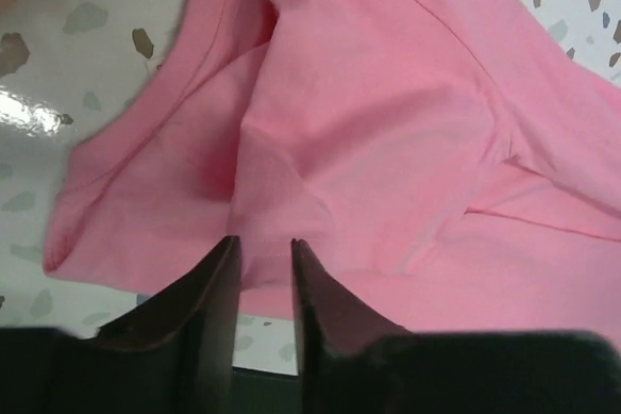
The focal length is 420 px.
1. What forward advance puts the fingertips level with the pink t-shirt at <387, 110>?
0.09 metres
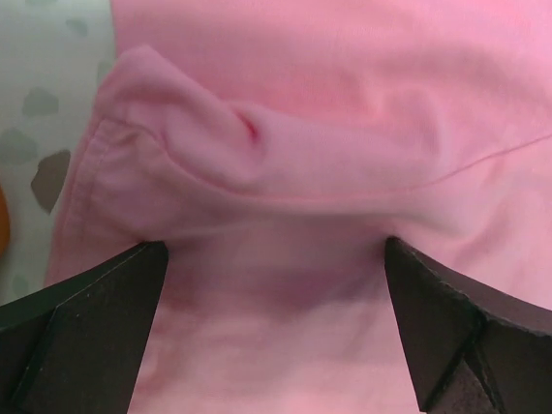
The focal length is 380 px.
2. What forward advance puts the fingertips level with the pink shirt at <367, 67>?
0.04 metres
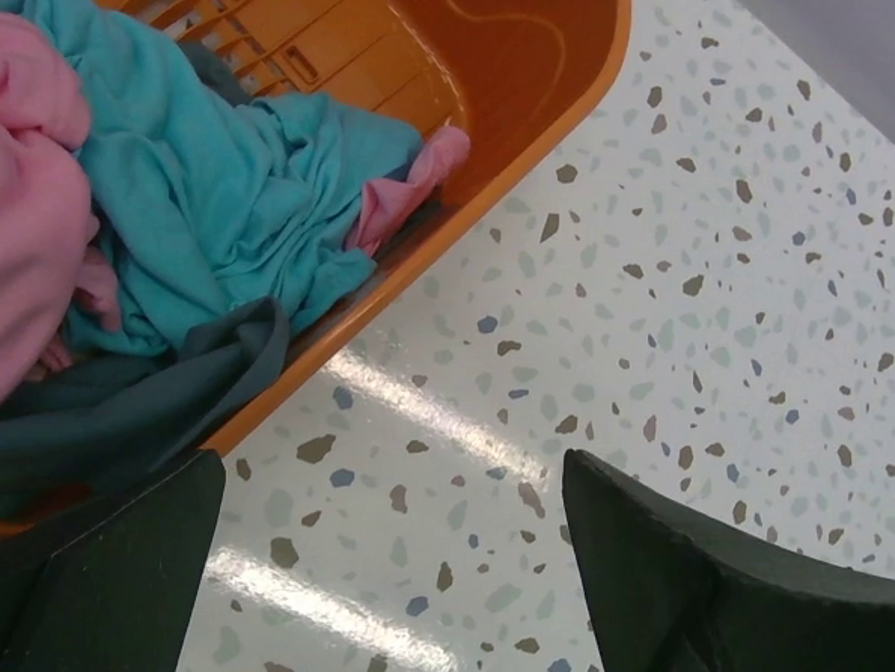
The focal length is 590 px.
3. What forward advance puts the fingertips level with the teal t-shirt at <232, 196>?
0.14 metres
